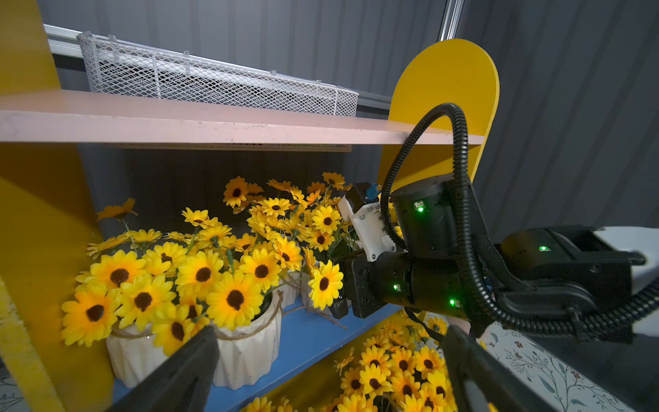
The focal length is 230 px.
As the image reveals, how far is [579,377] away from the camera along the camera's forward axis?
472 millimetres

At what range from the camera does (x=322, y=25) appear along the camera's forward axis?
0.484 metres

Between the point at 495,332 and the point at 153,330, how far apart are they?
27.06 inches

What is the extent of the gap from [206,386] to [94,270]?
165mm

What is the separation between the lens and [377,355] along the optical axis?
11.52 inches

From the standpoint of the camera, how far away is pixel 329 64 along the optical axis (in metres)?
0.522

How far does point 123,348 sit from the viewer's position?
21.9 centimetres

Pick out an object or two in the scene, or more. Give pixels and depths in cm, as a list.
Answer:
- shelves (445, 89): 39.9 cm

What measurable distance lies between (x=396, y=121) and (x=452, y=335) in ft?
1.523

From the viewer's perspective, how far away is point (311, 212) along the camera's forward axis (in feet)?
1.024

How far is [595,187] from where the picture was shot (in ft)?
1.571

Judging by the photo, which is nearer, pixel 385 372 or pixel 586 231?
pixel 586 231

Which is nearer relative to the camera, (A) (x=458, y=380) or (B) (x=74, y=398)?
(A) (x=458, y=380)

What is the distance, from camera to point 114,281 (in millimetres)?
187

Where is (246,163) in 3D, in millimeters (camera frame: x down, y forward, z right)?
(-85, 497, -179)

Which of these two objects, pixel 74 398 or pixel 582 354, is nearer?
pixel 74 398

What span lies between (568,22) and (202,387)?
31.46 inches

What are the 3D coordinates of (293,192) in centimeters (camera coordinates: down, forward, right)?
(-1.8, 33.3, -5.2)
